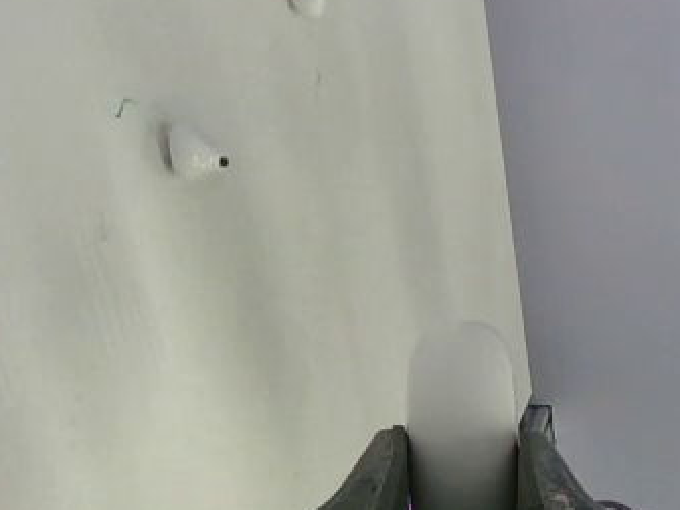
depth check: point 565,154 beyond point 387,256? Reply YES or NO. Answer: YES
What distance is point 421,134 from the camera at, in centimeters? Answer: It's 50.2 cm away.
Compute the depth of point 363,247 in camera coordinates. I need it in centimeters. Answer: I'd say 39.8 cm.
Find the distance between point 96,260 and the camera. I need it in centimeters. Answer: It's about 22.7 cm away.
